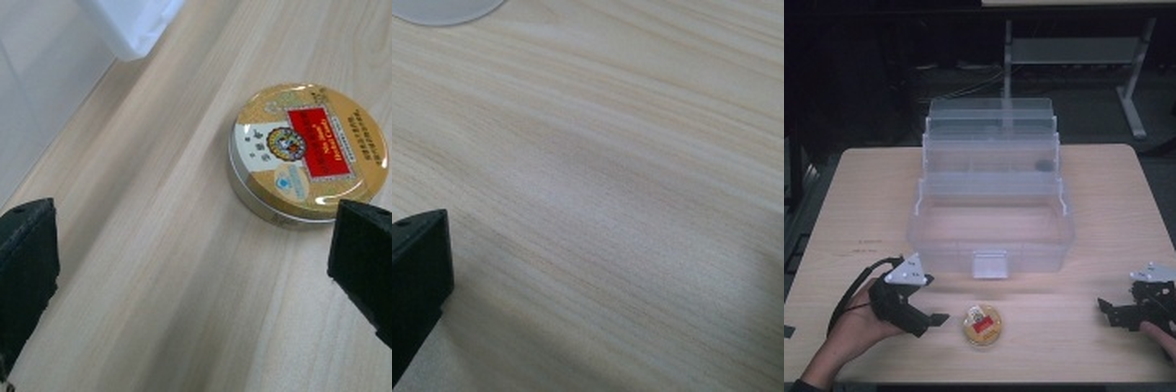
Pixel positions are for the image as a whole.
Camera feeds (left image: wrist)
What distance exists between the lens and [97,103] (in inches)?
7.45

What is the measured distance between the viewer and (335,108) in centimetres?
17.5

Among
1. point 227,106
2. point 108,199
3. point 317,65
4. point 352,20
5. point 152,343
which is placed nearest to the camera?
point 152,343

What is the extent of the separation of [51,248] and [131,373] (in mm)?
78

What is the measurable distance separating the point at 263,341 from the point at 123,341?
0.189 ft

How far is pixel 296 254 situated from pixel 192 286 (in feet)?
0.17

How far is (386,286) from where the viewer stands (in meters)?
0.08

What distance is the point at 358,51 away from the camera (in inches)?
9.04

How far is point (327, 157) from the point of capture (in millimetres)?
162

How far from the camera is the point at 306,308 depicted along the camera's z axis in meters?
0.16

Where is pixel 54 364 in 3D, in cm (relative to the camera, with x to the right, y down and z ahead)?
(-5.6, 6.7, 13.4)

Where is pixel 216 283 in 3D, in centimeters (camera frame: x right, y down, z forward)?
(0.8, 3.8, 15.6)

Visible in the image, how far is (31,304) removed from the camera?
0.245 ft

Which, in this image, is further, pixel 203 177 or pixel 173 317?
pixel 203 177

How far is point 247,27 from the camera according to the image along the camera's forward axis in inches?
9.00

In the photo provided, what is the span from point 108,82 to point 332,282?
0.15 m

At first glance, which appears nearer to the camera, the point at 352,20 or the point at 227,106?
the point at 227,106
